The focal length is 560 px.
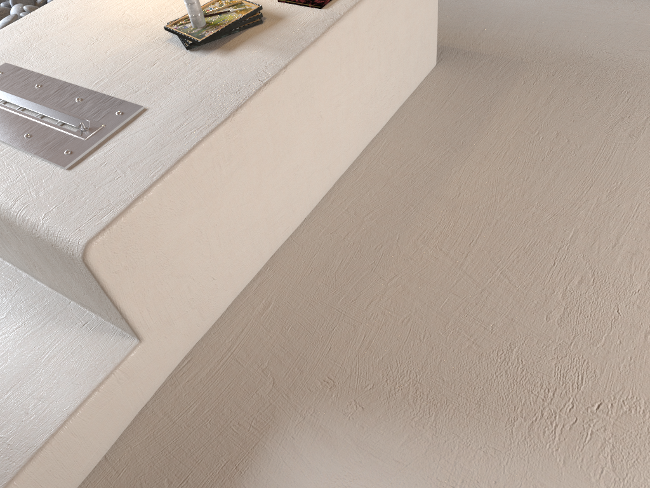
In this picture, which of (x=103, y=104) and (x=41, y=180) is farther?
(x=103, y=104)

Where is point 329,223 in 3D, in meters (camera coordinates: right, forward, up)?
(0.02, 2.05, 0.07)

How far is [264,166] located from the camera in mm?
1772

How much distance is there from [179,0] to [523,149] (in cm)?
144

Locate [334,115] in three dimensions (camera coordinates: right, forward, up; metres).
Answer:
(0.04, 2.01, 0.45)

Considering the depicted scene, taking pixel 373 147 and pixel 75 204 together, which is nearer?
pixel 75 204

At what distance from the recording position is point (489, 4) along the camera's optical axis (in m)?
2.96

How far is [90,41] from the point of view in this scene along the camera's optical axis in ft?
6.61

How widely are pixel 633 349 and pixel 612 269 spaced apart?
0.94ft

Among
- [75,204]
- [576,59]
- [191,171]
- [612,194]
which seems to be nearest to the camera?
[75,204]

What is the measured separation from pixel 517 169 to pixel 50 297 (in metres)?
1.67

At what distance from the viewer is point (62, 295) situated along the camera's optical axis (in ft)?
5.64

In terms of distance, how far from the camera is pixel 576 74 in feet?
8.02

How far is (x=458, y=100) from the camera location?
244cm

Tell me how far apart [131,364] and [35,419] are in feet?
0.86

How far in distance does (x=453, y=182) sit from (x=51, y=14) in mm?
1707

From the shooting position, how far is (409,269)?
6.10 ft

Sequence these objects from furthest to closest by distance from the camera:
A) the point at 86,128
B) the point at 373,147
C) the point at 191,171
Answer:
the point at 373,147 > the point at 86,128 > the point at 191,171

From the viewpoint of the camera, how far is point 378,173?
7.21 feet

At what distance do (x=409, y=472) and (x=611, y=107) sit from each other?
169cm

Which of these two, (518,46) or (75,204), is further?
(518,46)

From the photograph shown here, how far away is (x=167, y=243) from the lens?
1512 millimetres

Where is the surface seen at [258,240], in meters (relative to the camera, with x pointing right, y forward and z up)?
(-0.22, 1.88, 0.01)
